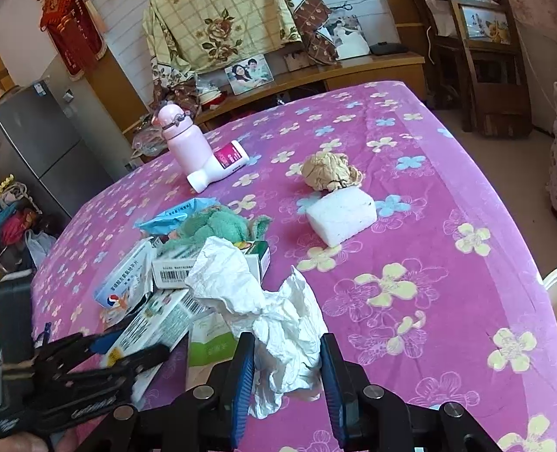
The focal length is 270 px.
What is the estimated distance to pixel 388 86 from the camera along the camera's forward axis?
582 mm

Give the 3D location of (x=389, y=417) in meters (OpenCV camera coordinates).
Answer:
(0.031, 0.051, 0.055)

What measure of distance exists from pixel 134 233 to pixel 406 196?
0.48m

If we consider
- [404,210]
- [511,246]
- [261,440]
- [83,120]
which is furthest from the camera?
[83,120]

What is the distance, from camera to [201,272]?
12.0 centimetres

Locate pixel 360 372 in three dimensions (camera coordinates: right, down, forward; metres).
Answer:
(0.029, 0.050, 0.081)

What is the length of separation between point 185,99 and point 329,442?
5.581 ft

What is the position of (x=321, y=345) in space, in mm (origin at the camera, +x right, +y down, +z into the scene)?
(18, 49, 102)

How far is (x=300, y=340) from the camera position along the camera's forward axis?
10.2 cm

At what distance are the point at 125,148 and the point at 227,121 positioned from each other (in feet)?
3.49

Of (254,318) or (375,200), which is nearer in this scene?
(254,318)

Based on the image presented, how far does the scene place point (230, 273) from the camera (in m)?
0.12

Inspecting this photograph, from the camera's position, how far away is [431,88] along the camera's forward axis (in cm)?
130.2

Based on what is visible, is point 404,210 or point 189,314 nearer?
point 189,314

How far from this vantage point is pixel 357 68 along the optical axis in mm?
1156

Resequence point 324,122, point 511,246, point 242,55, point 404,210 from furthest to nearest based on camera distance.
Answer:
point 242,55 > point 324,122 > point 404,210 > point 511,246

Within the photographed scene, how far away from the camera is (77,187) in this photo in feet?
5.04

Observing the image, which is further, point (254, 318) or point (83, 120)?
point (83, 120)

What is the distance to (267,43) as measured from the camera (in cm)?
130.3

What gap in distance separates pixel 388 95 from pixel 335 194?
0.43m

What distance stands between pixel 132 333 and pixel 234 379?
7.31 inches

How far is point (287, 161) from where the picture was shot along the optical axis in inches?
16.79

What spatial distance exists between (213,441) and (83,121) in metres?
2.61
